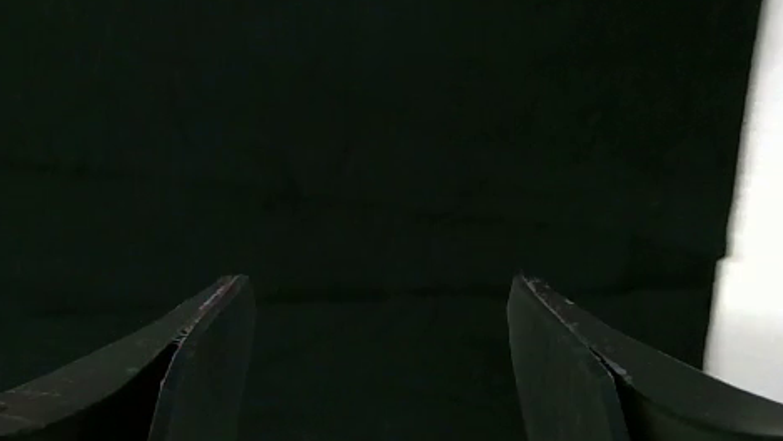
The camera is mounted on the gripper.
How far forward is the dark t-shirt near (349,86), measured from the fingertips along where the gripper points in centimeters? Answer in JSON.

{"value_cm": 13}

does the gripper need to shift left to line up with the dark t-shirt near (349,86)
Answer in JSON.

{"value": true}

